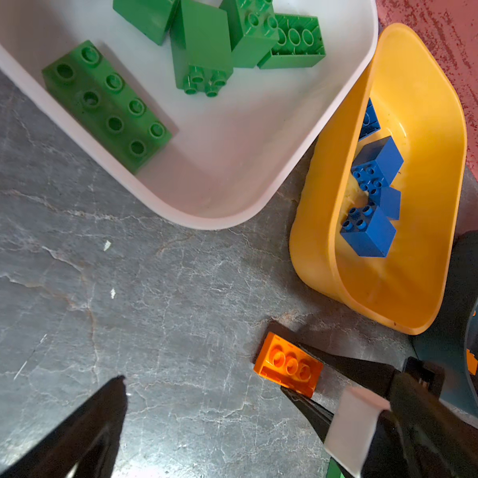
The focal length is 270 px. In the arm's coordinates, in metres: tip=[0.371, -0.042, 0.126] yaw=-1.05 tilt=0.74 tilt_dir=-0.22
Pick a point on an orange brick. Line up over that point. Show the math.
Orange brick: at (288, 366)
Where the gripper would land: (172, 321)
Error right in the image ≈ 0.096 m
Error up in the image ≈ -0.046 m
Image right, in the arm's axes = (cos(yaw), sin(yaw)) = (cos(-1.05), sin(-1.05)) = (0.498, -0.867)
Image up, in the arm's axes = (-sin(yaw), cos(yaw)) = (0.867, 0.498)
Move = error right × image right + error up × image up = 0.096 × (0.498, -0.867) + (-0.046) × (0.867, 0.498) = (0.008, -0.106) m
Target = tip + move = (0.371, -0.042) + (0.008, -0.106) = (0.379, -0.148) m
Length of the move = √(0.008² + (-0.106)²) = 0.106 m
Already lined up (within 0.02 m)? 0.106 ≥ 0.02, so no
